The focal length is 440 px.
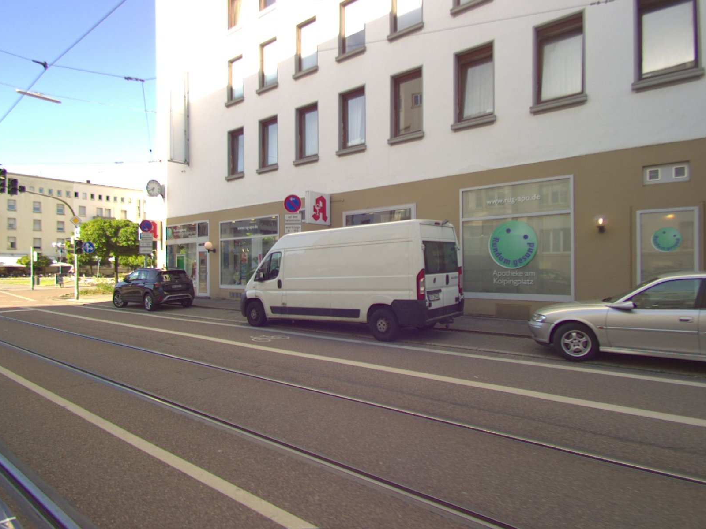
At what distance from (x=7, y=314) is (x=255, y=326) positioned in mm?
10342

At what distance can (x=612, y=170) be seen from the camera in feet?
34.1

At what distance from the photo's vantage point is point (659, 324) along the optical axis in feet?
21.8

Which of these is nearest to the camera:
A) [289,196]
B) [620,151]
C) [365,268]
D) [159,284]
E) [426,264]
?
[426,264]

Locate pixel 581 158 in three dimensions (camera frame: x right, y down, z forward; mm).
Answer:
(5347, -2432, 10757)

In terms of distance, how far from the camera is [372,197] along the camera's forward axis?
14.3m

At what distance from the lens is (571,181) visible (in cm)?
1086

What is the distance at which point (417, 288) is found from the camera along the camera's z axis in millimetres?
8780

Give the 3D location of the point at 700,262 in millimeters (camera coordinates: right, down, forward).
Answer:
(7016, -52, 9480)

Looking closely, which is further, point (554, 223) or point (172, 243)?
point (172, 243)

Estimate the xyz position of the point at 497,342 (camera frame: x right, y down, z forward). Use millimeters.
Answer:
(2915, 1541, 9171)

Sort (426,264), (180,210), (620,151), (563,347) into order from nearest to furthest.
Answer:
(563,347) < (426,264) < (620,151) < (180,210)

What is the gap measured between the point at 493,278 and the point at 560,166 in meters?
3.11

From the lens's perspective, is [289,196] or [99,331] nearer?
[99,331]

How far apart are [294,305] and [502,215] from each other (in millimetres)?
5891

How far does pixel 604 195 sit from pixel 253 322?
899 centimetres

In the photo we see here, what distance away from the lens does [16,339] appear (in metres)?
9.39

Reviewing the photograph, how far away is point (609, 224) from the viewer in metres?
10.4

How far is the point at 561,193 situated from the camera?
36.3 ft

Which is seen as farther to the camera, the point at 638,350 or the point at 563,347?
the point at 563,347

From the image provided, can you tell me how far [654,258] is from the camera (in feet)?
32.6

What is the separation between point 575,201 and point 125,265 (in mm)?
78359

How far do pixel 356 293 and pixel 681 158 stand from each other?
23.8 ft
